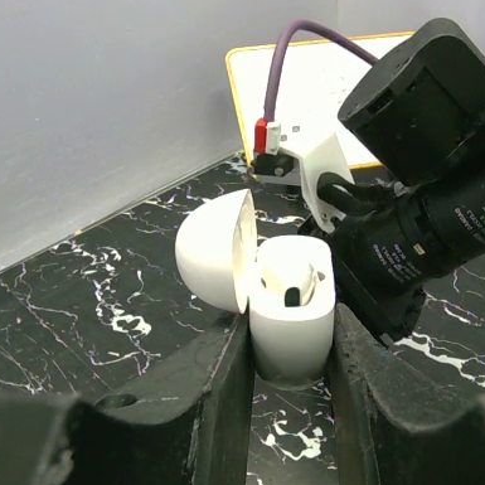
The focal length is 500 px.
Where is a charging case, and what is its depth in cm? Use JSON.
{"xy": [222, 262], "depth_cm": 11.0}
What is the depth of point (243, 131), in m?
0.627
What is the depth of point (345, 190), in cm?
31.0
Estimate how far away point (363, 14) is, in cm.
80.9
